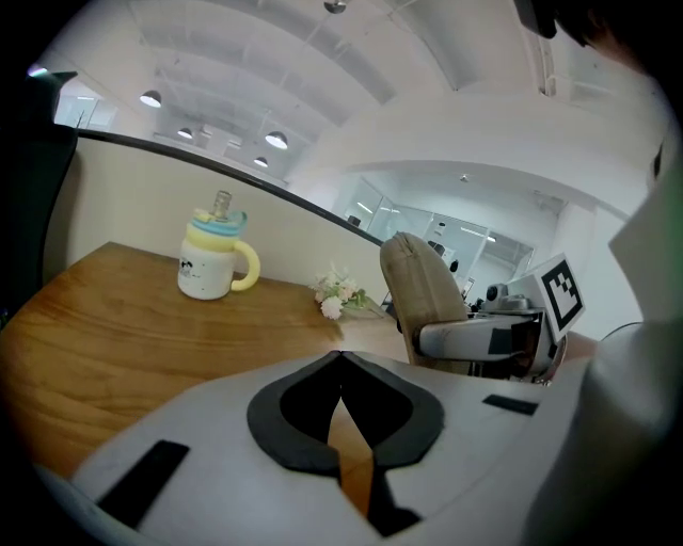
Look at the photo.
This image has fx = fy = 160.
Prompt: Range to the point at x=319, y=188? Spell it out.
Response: Three hundred fifty-three centimetres

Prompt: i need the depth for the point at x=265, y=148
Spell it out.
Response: Four hundred twenty-nine centimetres

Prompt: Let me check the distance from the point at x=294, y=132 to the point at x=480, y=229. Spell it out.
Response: Five hundred thirty-seven centimetres

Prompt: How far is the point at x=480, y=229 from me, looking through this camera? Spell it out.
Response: Two hundred fifty centimetres

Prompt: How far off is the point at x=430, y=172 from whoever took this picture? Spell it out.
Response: One hundred seventy-four centimetres

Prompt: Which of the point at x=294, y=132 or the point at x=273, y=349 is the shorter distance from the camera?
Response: The point at x=273, y=349

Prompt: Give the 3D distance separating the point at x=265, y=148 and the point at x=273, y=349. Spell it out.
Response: Six hundred thirty-eight centimetres

